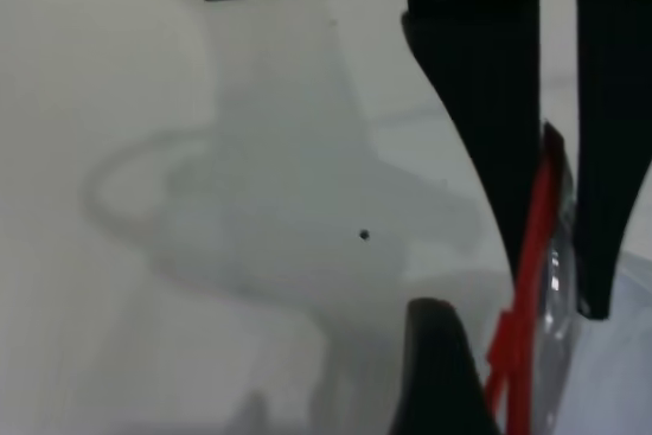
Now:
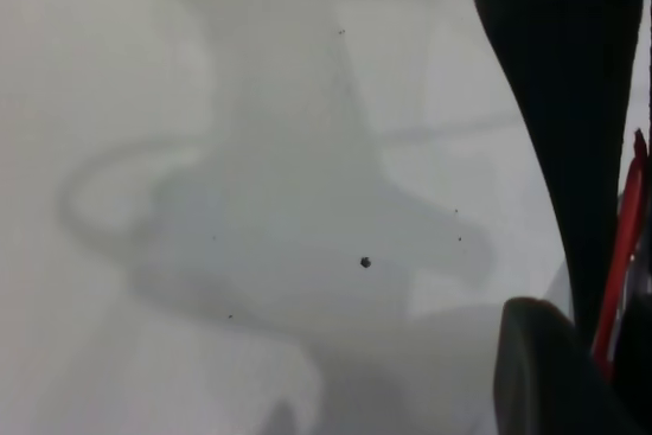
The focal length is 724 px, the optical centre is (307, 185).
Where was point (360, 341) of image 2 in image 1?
[361, 307]
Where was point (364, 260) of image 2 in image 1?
[363, 232]
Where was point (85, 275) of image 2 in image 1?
[112, 262]
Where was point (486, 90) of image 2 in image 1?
hidden
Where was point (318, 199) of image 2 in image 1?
[317, 181]
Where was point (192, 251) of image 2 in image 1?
[206, 235]
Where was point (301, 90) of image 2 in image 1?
[297, 81]
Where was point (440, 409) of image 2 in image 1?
hidden
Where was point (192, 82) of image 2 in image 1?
[197, 80]
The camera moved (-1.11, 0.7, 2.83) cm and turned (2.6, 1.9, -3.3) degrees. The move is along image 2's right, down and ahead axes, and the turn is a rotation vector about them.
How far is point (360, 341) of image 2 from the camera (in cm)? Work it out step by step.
Match in image 1: (361, 307)
Lens distortion: small
Without the rotation = (361, 307) rotated by (-2.6, -1.9, 3.3) degrees = (329, 343)
Parallax in x = 329 − 360 = -31 px
Pixels from centre = 329 − 307 = 22 px
Depth = (focal length × move right − pixels from centre × move ahead) ÷ parallax = (724 × (-1.11) − 22 × 2.83) ÷ (-31) = (-803.64 − 62.26) ÷ (-31) = -865.9 ÷ (-31) = 27.9 cm
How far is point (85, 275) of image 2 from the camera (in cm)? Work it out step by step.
Match in image 1: (112, 262)
Lens distortion: small
Without the rotation = (112, 262) rotated by (-2.6, -1.9, 3.3) degrees = (80, 284)
Parallax in y = 284 − 275 = 9 px, too small to triangulate
Depth ≈ 26.8 cm
